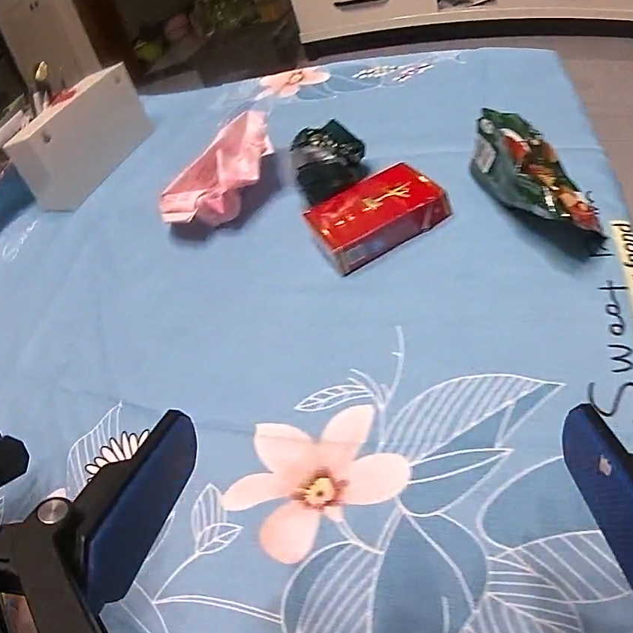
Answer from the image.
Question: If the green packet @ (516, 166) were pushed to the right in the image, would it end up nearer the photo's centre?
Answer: no

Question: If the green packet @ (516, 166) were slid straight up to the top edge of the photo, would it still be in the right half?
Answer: yes

